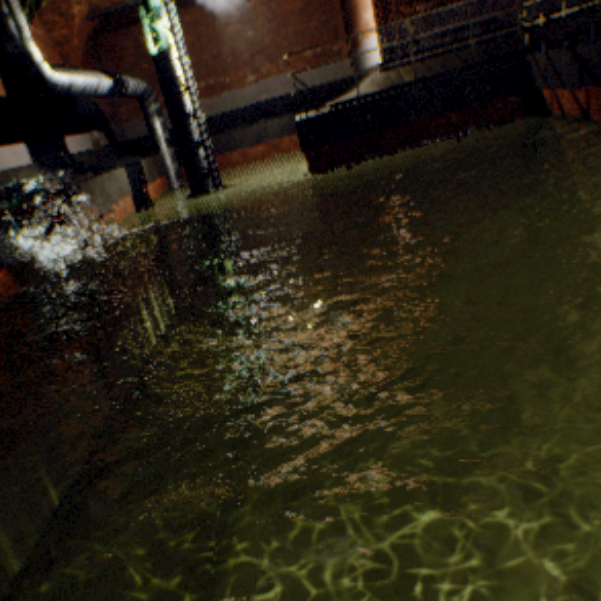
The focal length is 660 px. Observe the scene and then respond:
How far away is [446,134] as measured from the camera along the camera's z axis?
52.2 feet

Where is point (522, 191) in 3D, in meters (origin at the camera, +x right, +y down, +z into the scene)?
(5.05, -2.32, 16.23)

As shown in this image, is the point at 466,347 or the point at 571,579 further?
the point at 466,347

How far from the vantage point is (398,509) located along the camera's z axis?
9358 millimetres

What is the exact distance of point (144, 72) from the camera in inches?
1071

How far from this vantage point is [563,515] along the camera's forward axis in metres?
8.36

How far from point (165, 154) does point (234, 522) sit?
15.6 metres

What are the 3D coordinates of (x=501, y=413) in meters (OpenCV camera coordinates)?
(3.40, 2.00, 11.30)

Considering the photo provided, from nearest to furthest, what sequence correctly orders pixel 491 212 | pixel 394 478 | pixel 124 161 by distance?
1. pixel 394 478
2. pixel 491 212
3. pixel 124 161

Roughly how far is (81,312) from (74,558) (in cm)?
547

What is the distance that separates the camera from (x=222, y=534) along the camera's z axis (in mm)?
9544

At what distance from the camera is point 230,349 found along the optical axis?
17.5m

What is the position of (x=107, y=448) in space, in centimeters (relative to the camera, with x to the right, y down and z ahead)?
(-358, 276, 1162)

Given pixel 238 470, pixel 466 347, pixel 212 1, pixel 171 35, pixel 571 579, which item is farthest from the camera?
pixel 212 1

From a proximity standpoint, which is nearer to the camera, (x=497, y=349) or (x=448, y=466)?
(x=448, y=466)

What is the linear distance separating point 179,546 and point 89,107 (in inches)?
709

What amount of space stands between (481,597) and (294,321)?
37.1 ft

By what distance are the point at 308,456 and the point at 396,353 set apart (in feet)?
13.1

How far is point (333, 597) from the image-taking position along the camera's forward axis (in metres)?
7.96

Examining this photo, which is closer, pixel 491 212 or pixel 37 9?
pixel 491 212

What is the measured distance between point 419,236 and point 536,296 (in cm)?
309

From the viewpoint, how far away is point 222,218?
18398mm

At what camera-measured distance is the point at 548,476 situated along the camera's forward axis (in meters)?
9.24
